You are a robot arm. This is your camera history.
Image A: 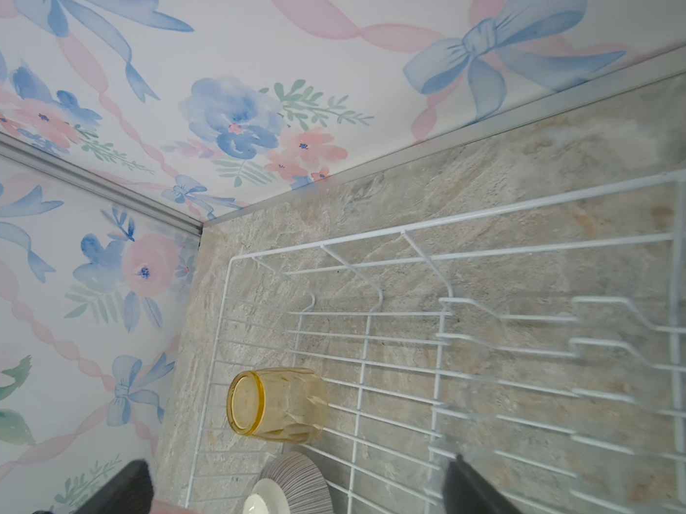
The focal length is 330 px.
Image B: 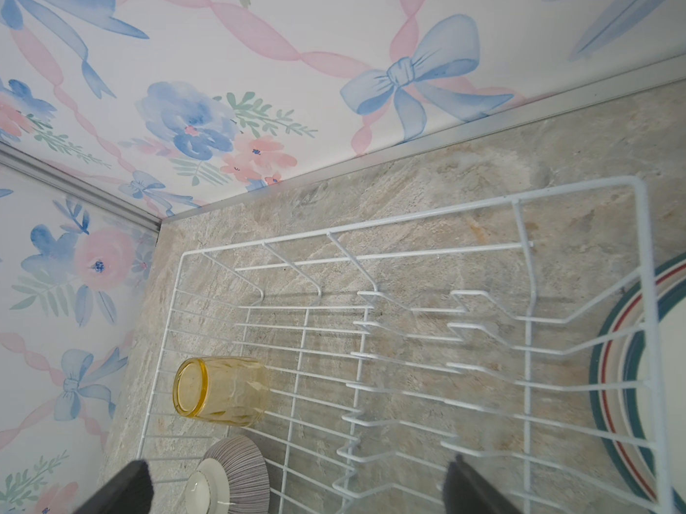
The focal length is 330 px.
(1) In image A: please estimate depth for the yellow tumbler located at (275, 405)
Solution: 33.7 cm
